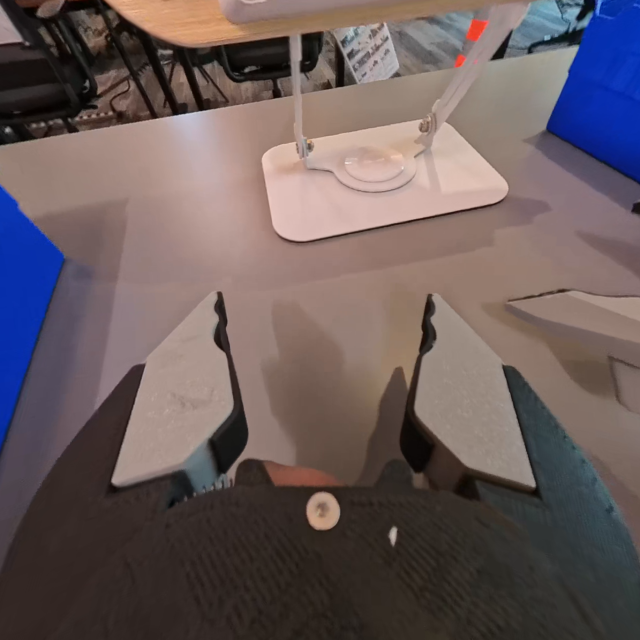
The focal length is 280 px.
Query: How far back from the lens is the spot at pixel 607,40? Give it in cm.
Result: 23.3cm
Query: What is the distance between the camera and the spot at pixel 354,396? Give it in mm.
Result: 174mm
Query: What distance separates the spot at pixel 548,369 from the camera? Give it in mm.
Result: 172mm
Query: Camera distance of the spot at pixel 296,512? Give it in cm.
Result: 5.0cm
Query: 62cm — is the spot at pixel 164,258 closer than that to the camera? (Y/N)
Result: Y
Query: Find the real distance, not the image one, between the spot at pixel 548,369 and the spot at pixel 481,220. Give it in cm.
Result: 14.0cm
